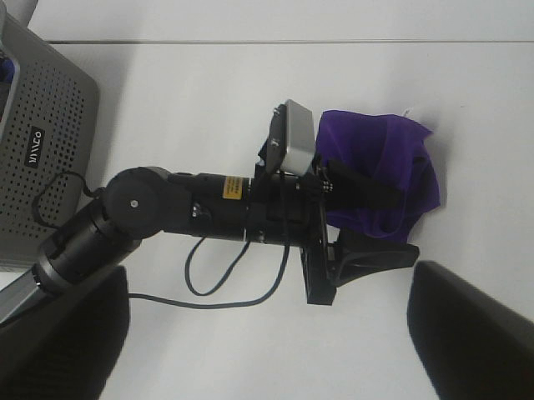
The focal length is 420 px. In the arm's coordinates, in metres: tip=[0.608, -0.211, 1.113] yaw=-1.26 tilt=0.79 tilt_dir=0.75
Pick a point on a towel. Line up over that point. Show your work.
Towel: at (380, 163)
Spot straight below the gripper: (394, 320)
Error right in the image ≈ 0.005 m, after correcting for the viewing angle (in raw pixels, the point is left of the landing spot)
Error up in the image ≈ 0.171 m
Image right, in the arm's axes = (cos(yaw), sin(yaw)) = (cos(-1.26), sin(-1.26)) = (0.306, -0.952)
Image up, in the arm's axes = (-sin(yaw), cos(yaw)) = (0.952, 0.306)
Move = error right × image right + error up × image up = 0.005 × (0.306, -0.952) + 0.171 × (0.952, 0.306) = (0.164, 0.048) m
Target = tip + move = (0.608, -0.211) + (0.164, 0.048) = (0.772, -0.163) m
Distance to move = √(0.164² + 0.048²) = 0.171 m
Already lined up (within 0.02 m)? 0.171 ≥ 0.02, so no
